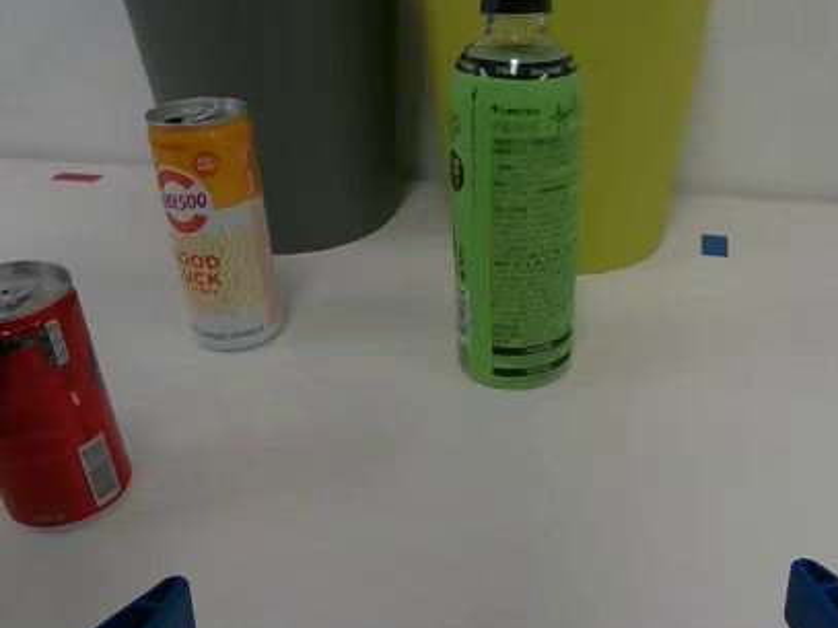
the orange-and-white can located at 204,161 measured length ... 139 mm
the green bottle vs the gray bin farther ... the gray bin
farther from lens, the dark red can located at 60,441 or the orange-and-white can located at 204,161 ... the orange-and-white can
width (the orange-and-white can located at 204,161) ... 50 mm
